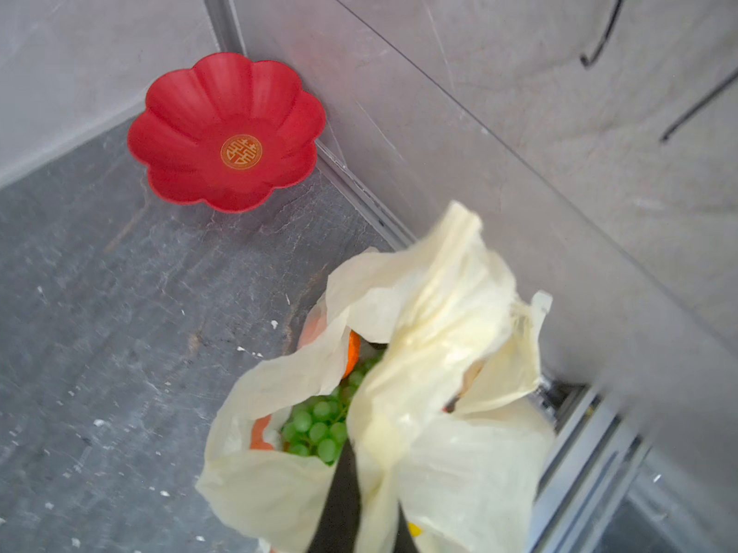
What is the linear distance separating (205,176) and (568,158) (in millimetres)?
447

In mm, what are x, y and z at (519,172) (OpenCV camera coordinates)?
(141, -92, 291)

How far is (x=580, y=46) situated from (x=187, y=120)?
48.5 centimetres

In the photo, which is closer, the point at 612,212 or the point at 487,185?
the point at 612,212

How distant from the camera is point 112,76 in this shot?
45.0 cm

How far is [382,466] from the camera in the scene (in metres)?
0.079

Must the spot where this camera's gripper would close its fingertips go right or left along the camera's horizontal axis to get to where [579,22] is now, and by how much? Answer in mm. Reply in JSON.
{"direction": "right", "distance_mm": 133}

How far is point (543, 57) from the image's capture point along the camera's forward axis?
8.67 inches

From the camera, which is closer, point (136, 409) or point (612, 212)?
point (612, 212)

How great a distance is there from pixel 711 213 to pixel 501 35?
183 mm

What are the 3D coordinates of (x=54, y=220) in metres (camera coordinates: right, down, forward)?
(-0.421, -0.070, 0.409)

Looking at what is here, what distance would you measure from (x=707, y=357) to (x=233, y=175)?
22.10 inches

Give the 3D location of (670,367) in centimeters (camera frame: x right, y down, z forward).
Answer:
(28.8, 8.2, 29.8)

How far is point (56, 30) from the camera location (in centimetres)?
38.0

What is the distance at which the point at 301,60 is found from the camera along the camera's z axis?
0.435 metres

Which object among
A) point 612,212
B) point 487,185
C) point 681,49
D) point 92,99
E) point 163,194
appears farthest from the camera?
point 92,99

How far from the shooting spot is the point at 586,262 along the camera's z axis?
0.971 feet

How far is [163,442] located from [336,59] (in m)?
0.462

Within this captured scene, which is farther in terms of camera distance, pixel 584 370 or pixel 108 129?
pixel 108 129

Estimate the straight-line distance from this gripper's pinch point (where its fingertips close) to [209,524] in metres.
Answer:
0.337

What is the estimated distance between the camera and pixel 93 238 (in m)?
0.406

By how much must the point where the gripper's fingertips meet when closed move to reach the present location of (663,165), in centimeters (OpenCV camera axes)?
(19.8, -12.0, 11.3)

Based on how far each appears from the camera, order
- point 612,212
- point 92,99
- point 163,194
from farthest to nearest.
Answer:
point 92,99, point 163,194, point 612,212

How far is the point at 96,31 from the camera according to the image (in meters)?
0.407

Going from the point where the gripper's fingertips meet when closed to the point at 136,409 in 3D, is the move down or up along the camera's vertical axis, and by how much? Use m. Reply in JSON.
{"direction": "down", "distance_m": 0.090}

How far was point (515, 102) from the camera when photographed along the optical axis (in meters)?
0.254

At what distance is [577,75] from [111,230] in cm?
53.2
